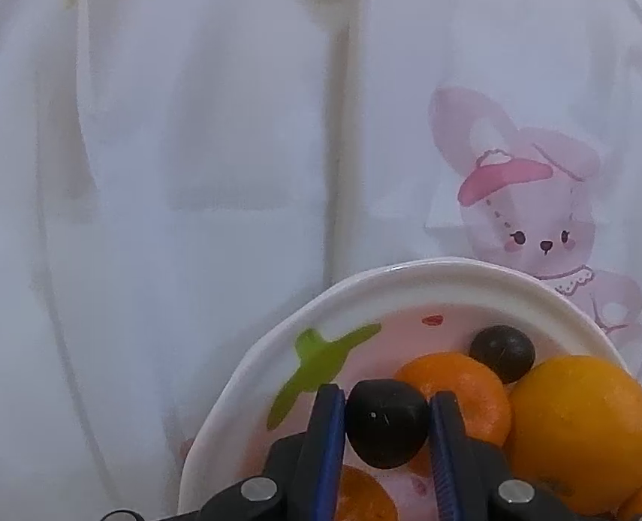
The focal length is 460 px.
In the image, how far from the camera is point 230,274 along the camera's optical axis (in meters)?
0.15

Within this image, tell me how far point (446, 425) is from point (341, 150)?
0.11 m

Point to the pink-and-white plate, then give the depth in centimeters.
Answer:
(262, 374), 13.2 centimeters

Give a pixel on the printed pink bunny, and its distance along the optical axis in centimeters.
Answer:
[521,221], 18.9 centimeters

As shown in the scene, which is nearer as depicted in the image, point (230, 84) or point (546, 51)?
point (230, 84)

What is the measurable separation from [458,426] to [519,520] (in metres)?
0.04

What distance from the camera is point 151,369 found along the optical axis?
0.436 feet

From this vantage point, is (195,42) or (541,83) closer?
(195,42)

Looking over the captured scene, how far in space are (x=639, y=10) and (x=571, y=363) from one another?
12.99 inches

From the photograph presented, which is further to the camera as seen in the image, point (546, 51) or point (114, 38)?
point (546, 51)

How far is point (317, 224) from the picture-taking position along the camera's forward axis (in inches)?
6.46

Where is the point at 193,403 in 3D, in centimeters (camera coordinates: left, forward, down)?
(4.0, 13.4, 4.3)

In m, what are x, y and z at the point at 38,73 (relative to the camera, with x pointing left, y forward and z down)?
(0.114, 0.148, -0.074)

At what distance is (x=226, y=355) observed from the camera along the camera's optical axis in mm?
142

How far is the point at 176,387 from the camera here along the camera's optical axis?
0.13 metres

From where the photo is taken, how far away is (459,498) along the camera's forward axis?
0.07 m

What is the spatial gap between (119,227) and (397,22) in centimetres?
15.4

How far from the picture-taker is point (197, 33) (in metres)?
0.17

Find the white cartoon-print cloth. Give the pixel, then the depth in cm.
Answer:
(156, 141), 15.6 cm

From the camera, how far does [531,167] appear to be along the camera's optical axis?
0.655 feet

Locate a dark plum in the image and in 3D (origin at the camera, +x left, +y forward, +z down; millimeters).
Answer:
[387,423], at (-16, 109, 40)
